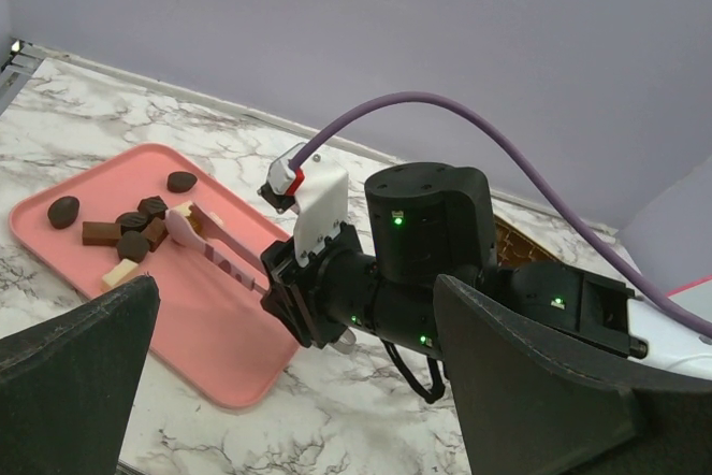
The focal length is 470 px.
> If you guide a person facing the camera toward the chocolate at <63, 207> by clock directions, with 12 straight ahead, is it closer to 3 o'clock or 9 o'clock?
3 o'clock
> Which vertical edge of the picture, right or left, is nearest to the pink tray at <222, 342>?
left
